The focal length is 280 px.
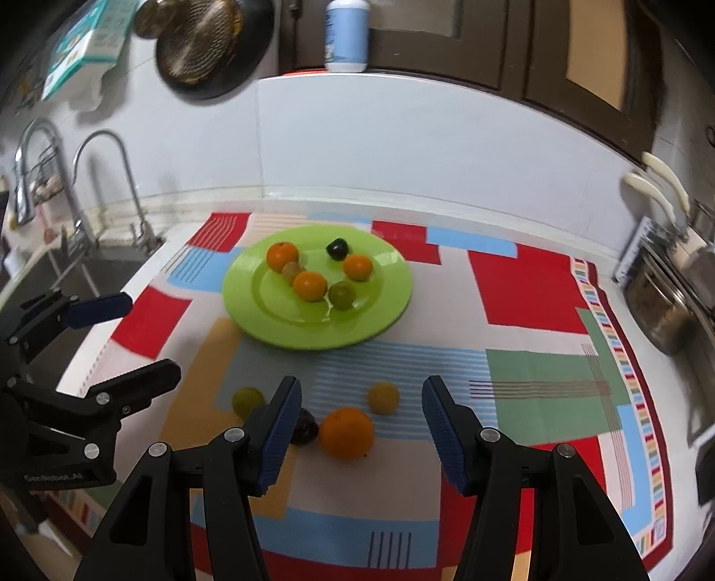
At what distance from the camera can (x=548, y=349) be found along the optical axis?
0.27m

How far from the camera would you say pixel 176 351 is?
0.24m

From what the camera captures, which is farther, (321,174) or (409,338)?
(321,174)

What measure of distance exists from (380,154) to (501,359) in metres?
0.32

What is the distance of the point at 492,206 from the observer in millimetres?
387

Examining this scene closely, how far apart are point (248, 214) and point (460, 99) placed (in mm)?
378

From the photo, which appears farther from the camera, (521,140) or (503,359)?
(521,140)

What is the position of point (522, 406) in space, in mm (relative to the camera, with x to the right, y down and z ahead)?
(155, 95, 220)

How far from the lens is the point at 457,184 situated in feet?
1.22

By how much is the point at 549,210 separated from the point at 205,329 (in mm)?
535

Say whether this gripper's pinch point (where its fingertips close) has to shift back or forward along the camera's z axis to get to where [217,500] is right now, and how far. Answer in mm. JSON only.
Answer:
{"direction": "back", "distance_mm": 82}

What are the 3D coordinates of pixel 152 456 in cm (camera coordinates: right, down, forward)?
(-6.3, 4.5, 5.5)

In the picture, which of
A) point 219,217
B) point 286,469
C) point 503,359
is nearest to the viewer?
point 286,469

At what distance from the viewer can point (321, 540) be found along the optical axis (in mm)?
139

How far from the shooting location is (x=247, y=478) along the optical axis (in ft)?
0.20

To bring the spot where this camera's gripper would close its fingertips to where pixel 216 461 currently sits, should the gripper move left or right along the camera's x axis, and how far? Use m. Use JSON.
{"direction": "left", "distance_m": 0.041}

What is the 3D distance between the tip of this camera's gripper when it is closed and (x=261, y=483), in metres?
0.07

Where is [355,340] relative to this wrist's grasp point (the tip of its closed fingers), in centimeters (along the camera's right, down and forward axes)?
(-0.6, -0.7, 11.7)

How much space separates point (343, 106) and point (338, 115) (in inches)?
0.64

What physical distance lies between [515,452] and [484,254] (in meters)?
0.38

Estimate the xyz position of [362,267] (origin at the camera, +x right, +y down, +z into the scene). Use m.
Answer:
(0.001, -0.045, 0.311)

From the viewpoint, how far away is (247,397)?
0.19 meters

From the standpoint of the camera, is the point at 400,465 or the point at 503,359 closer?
the point at 400,465

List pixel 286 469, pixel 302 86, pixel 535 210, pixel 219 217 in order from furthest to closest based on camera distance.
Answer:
pixel 219 217 > pixel 535 210 > pixel 302 86 > pixel 286 469

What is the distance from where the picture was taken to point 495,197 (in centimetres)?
37.6

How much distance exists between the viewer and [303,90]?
292mm

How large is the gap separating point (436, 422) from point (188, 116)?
53.1 centimetres
